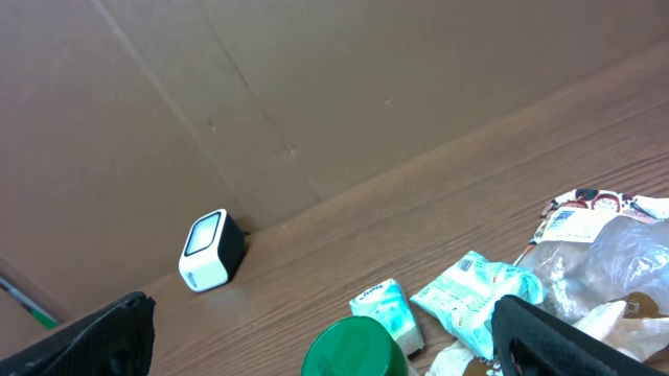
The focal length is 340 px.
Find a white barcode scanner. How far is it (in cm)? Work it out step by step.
Position in the image: (212, 255)
Endpoints: (179, 267), (243, 235)
Size in pixels = √((243 − 179)² + (267 − 235)²) = 72 px
Physical size ≈ 12.0 cm
Distance = focal length × physical size ÷ size in pixels = 340 × 12.0 ÷ 72 = 56.7 cm
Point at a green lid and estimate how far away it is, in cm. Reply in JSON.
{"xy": [353, 350], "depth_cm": 21.7}
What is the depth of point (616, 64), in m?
0.514
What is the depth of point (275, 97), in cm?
58.2
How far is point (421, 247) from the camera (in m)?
0.398
